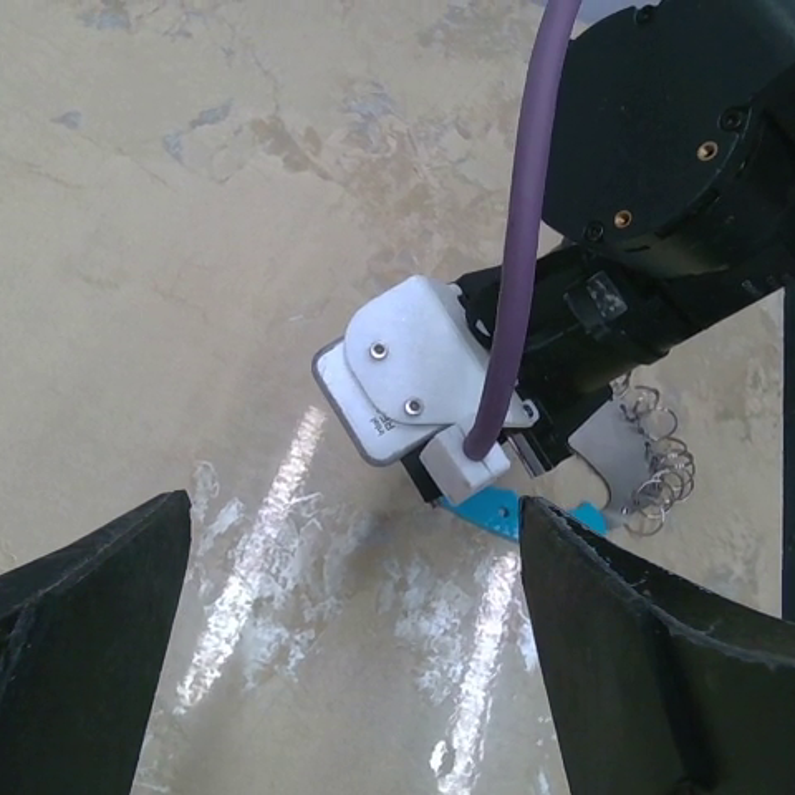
**Question:** Tell me the sideways distance I'd have to cover to line up with the blue segment at (494, 512).
**Answer:** right by 0.067 meters

**Question:** What distance is the blue segment at (494, 512) from the camera at?
**Answer:** 0.356 meters

